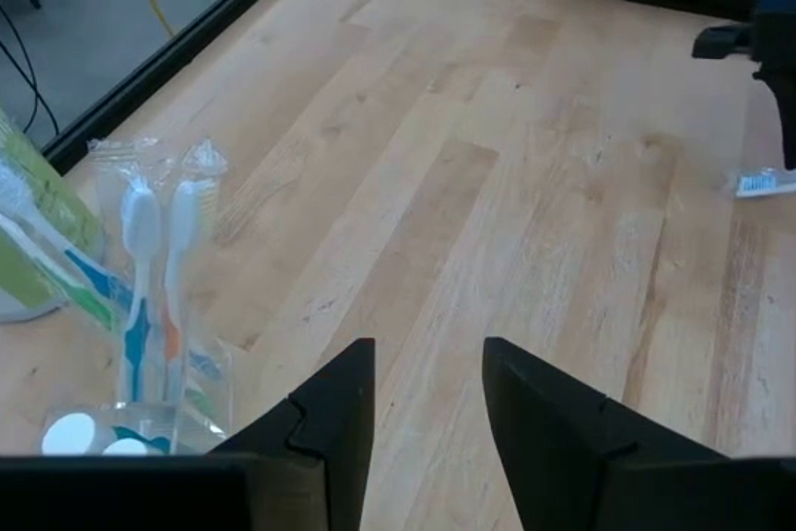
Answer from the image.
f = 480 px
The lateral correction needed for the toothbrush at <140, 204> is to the left.
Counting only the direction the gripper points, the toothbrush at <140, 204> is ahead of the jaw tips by 8.3 cm.
